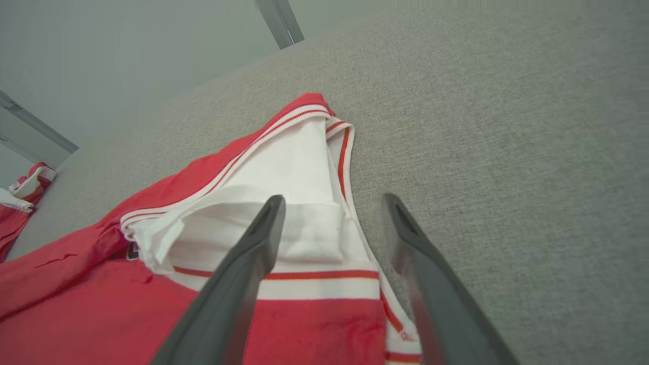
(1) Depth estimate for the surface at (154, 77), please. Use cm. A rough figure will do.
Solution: 76 centimetres
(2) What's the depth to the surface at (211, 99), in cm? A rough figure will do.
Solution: 34 centimetres
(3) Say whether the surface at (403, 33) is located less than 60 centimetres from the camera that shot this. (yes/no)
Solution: Yes
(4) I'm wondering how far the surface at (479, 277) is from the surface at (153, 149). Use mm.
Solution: 357 millimetres
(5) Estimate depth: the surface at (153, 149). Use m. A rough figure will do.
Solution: 0.31 metres
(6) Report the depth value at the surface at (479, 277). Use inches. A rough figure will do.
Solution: 4 inches
